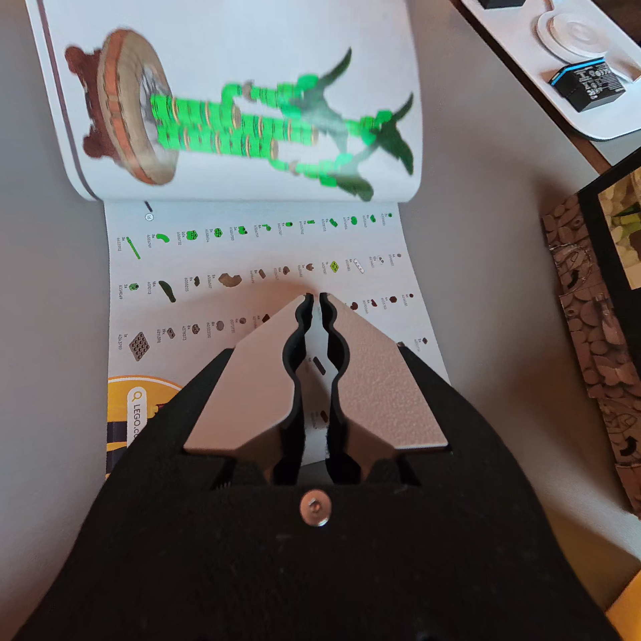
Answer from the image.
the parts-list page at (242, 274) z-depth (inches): 6
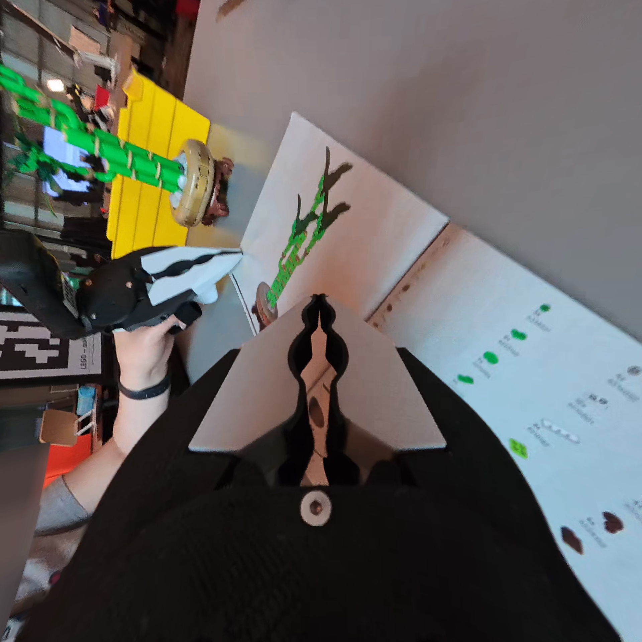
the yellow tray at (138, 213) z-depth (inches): 16
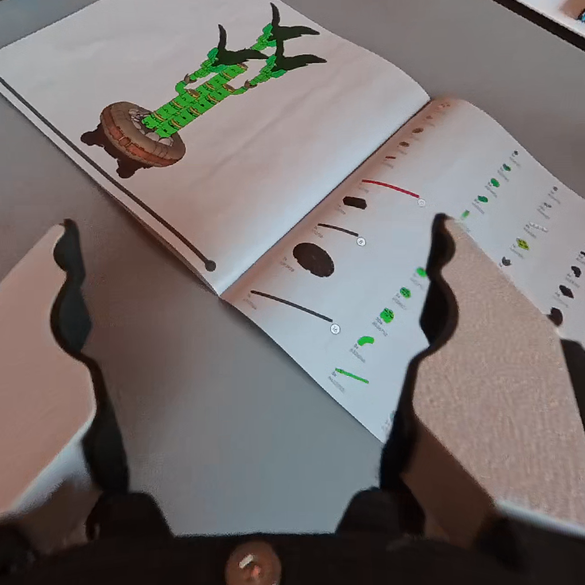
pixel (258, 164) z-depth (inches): 9
